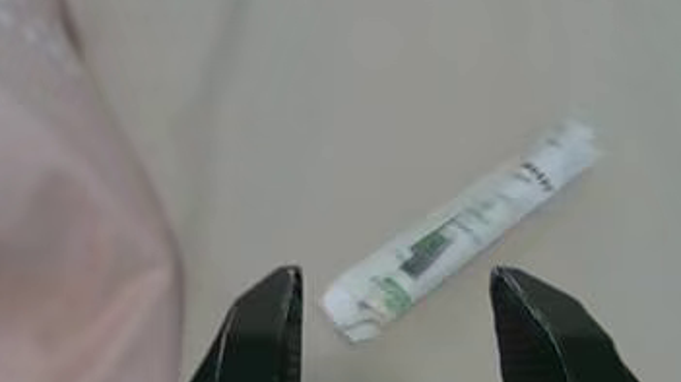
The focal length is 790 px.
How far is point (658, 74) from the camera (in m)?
0.395
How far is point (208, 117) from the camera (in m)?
0.393
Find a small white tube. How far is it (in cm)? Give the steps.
Position in the image: (458, 235)
Opposite edges: (334, 324), (587, 126)
Apparent size = √((587 - 334)² + (324 - 126)²) = 321 px
True size ≈ 14.9 cm
Distance from the camera = focal length × true size / apparent size = 790 × 14.9 / 321 = 36.7 cm
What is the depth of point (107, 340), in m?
0.313
